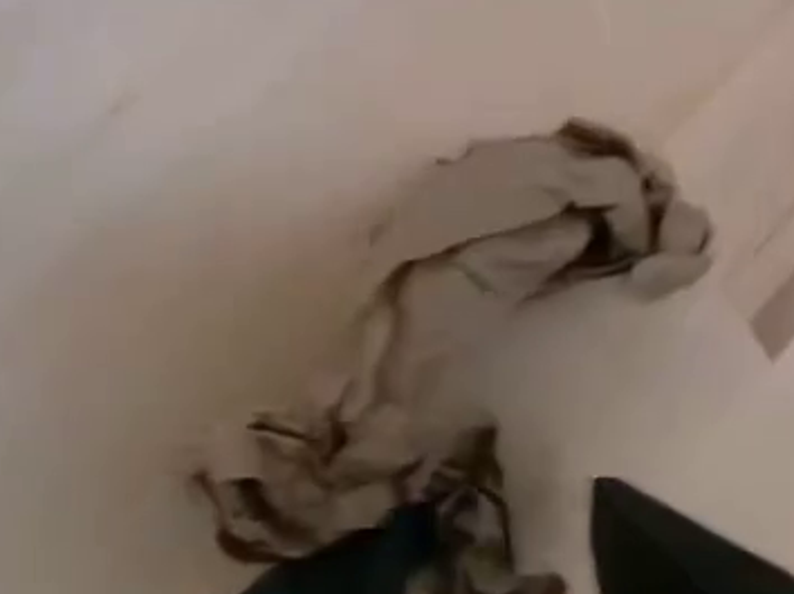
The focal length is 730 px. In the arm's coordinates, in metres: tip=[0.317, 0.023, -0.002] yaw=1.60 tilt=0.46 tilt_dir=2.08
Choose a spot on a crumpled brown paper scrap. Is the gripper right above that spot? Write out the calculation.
Crumpled brown paper scrap: at (465, 341)
Going straight down, the gripper lands at: (503, 510)
Gap right in the picture: about -0.010 m
Gap up in the picture: about 0.026 m
Picture right, in the arm's axes = (cos(yaw), sin(yaw)) = (cos(1.60), sin(1.60)) = (-0.029, 1.000)
Picture up, in the arm's axes = (-sin(yaw), cos(yaw)) = (-1.000, -0.029)
Move = gap right * picture right + gap up * picture up = -0.010 * (-0.029, 1.000) + 0.026 * (-1.000, -0.029) = (-0.026, -0.011) m
Goal = tip + move = (0.317, 0.023) + (-0.026, -0.011) = (0.291, 0.012) m
Length of the move = sqrt((-0.026)^2 + (-0.011)^2) = 0.028 m
Lined up (within 0.02 m)? 0.028 >= 0.02, so no
